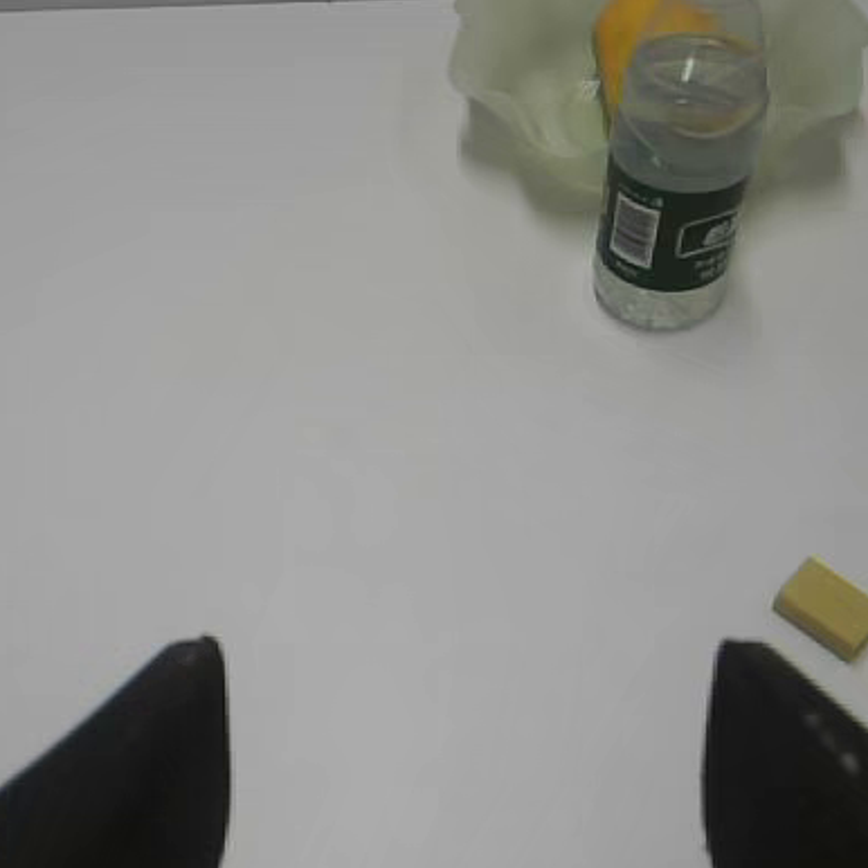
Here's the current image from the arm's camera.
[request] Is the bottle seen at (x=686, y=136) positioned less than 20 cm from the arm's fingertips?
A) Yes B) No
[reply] B
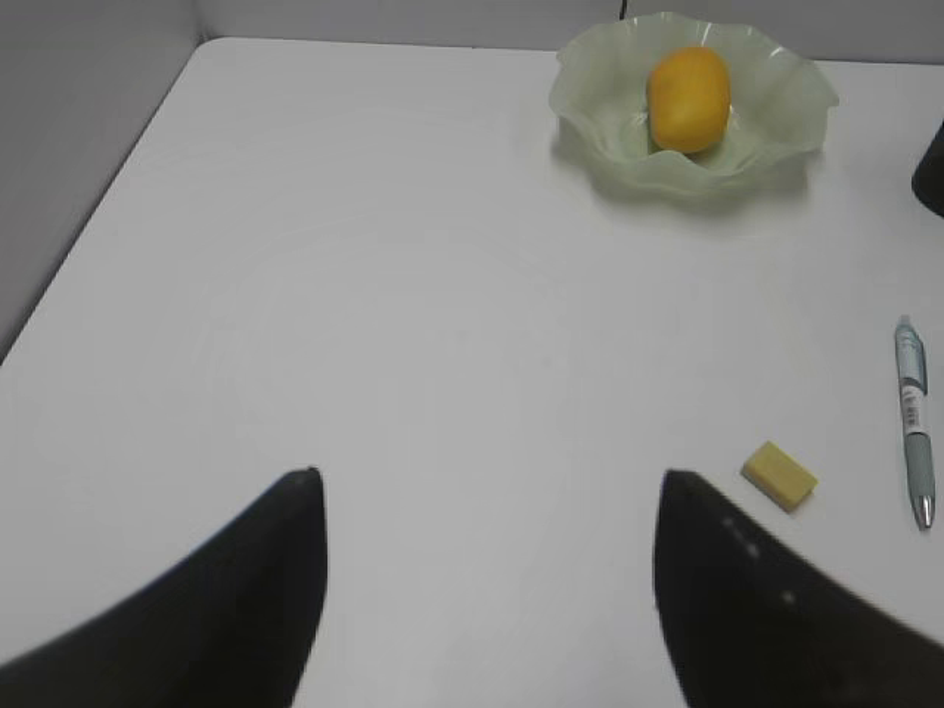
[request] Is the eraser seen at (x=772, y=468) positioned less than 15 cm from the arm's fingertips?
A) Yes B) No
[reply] B
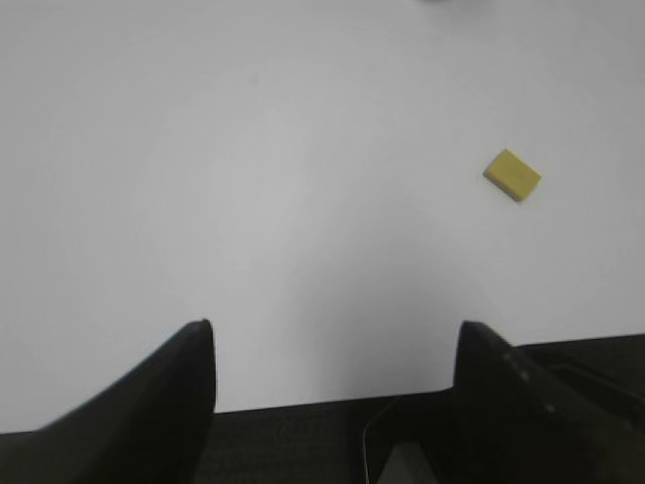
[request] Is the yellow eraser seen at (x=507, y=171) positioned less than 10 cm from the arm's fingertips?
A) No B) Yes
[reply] A
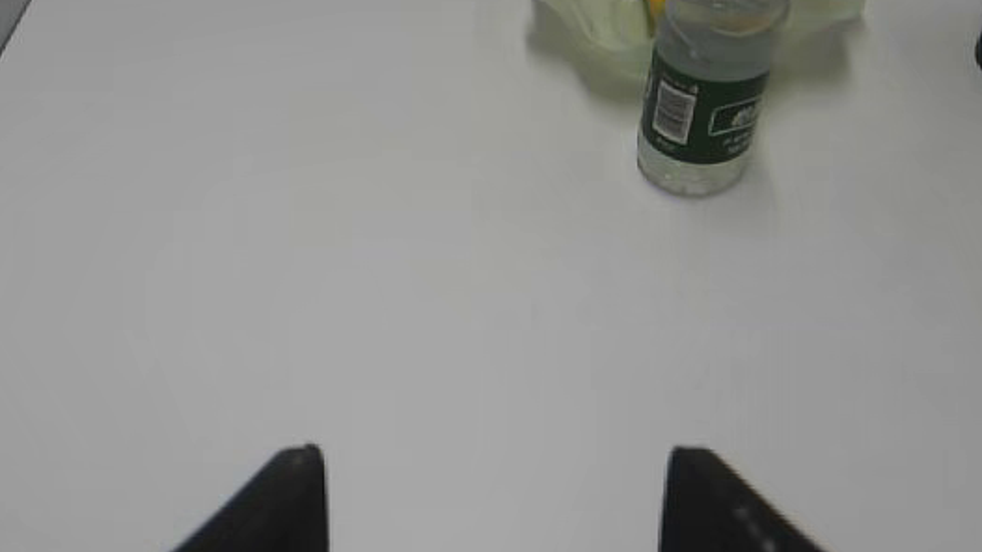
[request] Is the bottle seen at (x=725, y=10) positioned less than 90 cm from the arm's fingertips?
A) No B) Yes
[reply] B
